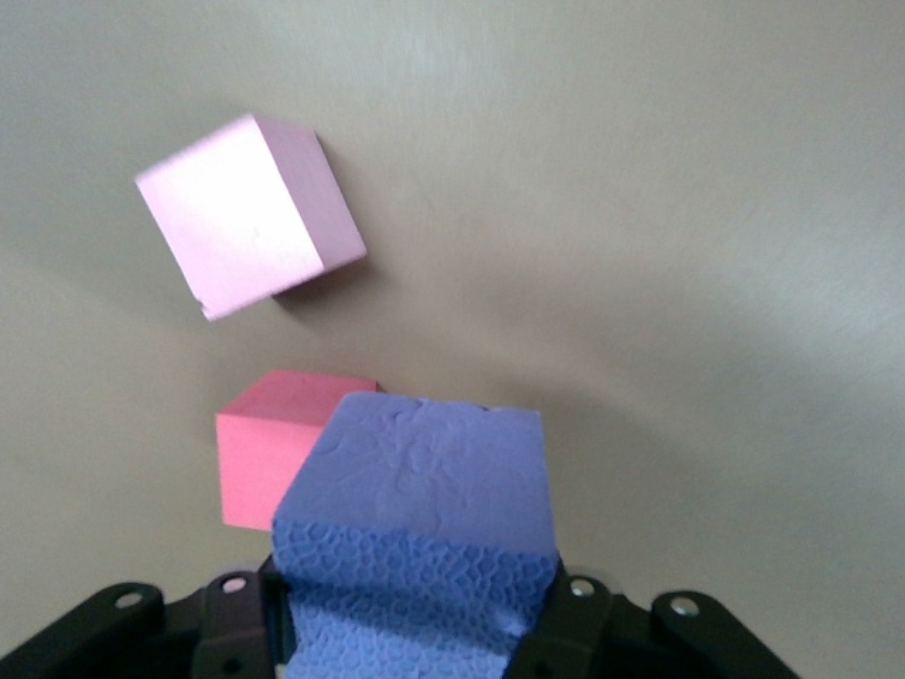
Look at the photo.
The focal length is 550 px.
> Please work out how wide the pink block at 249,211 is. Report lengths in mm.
78
